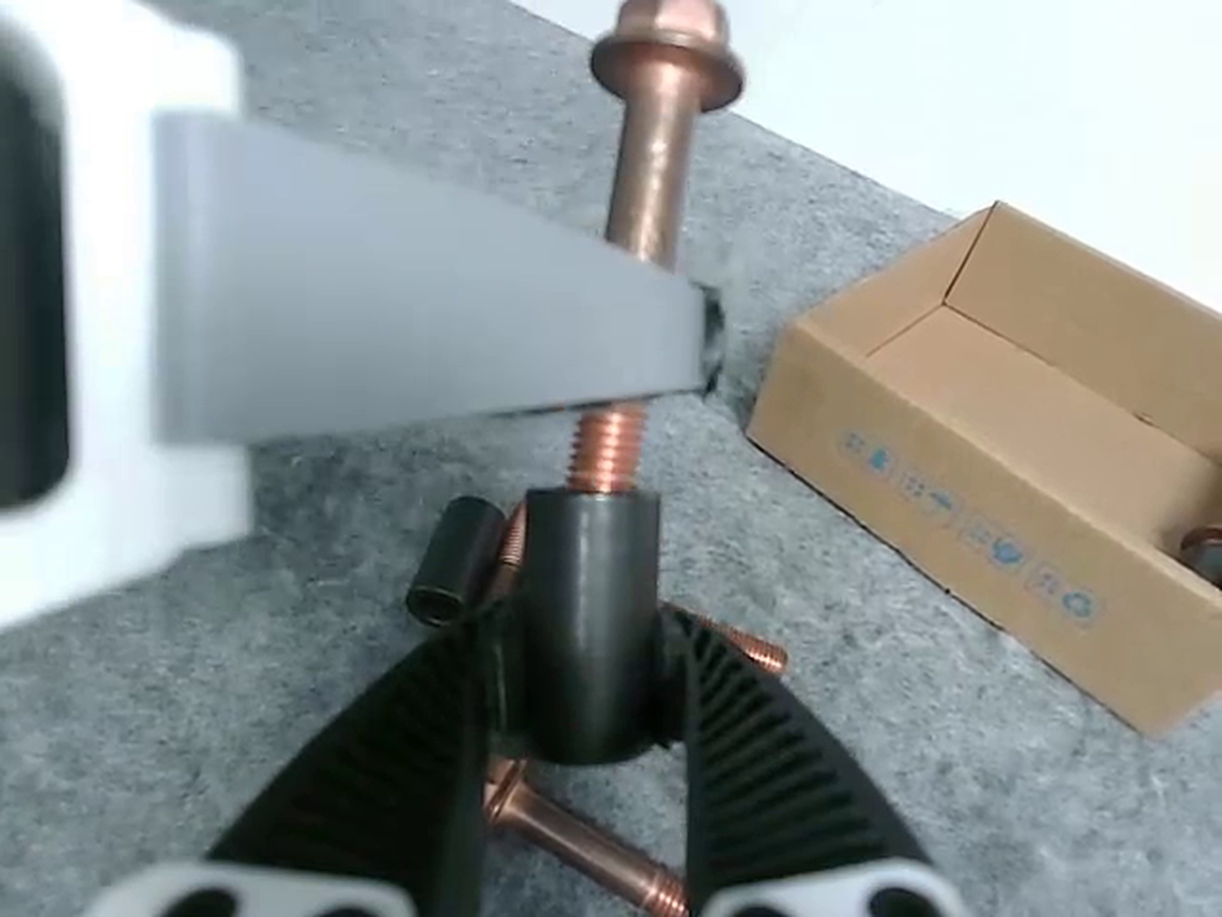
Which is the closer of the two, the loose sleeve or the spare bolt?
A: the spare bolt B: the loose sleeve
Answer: A
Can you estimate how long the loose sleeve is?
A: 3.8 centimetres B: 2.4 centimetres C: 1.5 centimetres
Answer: A
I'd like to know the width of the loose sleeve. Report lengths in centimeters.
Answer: 1.9 centimetres
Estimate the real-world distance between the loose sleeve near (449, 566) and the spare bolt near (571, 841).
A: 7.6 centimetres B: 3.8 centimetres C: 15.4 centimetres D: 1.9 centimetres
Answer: A
